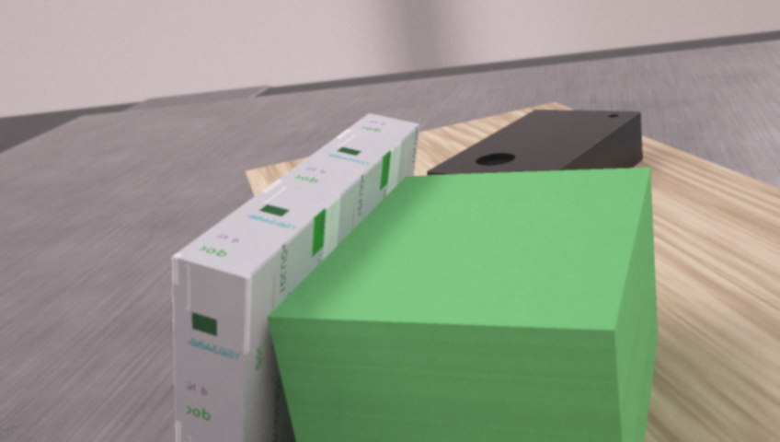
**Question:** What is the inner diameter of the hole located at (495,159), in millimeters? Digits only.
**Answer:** 21

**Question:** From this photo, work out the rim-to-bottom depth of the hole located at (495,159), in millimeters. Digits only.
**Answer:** 4

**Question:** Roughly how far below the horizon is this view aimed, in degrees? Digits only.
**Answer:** 20

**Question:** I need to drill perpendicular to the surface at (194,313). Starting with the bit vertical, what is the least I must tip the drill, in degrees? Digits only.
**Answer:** 90

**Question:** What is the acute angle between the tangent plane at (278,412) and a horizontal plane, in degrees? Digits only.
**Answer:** 74

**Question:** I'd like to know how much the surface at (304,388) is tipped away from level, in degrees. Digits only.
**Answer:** 90

